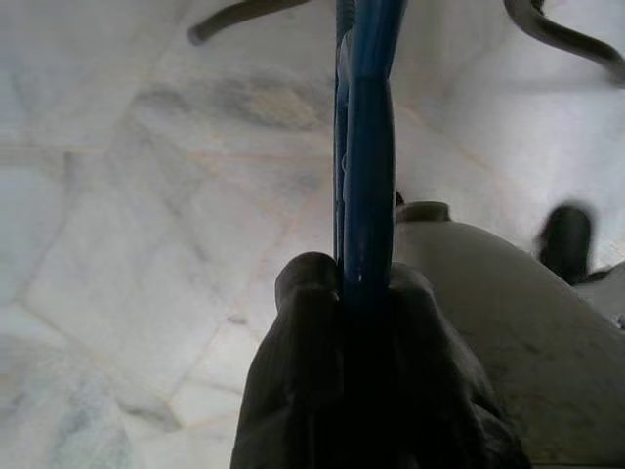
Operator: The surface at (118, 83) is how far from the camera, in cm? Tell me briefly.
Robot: Measured from the camera, the surface at (118, 83) is 60 cm away.
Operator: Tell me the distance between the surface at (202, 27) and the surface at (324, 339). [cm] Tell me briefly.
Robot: The real-world distance between the surface at (202, 27) and the surface at (324, 339) is approximately 62 cm.
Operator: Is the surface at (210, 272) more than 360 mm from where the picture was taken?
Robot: Yes.
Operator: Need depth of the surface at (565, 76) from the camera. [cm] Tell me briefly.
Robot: The surface at (565, 76) appears at a camera distance of 54 cm.
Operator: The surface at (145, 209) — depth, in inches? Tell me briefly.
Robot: Looking through the camera, the surface at (145, 209) is about 25 in away.
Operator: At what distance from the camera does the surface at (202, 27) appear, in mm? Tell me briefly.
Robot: The surface at (202, 27) is at a depth of 574 mm.
